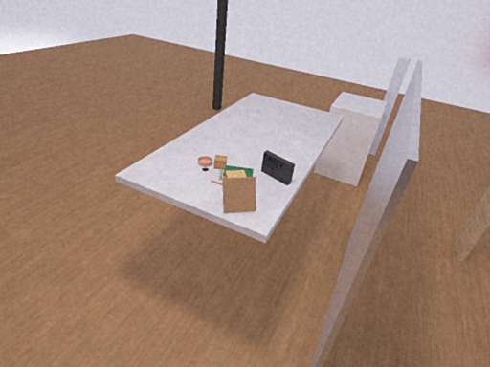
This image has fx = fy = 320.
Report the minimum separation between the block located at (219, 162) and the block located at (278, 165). roughly 12.9 cm
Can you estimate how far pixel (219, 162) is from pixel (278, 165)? roughly 21.2 cm
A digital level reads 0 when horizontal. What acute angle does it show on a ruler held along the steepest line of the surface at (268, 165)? roughly 90°
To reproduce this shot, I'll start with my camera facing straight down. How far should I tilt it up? roughly 56°
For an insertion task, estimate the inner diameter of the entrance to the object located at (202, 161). roughly 5.2 cm
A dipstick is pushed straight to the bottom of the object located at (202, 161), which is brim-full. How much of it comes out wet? roughly 1.3 cm
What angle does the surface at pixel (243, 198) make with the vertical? roughly 31°
